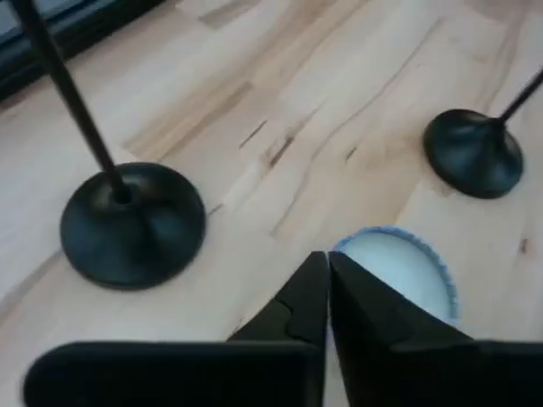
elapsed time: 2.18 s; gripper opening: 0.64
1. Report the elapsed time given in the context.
2.18 s
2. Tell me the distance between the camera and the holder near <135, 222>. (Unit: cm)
~18 cm
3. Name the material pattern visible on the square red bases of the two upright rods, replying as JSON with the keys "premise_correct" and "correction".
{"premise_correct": false, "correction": "The bases of the two upright rods are round and black, not square and red, and they look plain."}
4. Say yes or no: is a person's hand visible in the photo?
No, no person's hand is visible.
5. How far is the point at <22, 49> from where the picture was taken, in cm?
~24 cm
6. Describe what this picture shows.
A dark gripper reaches over a light wooden surface holding two upright rods on round bases and a round, pale item with a blue rim.
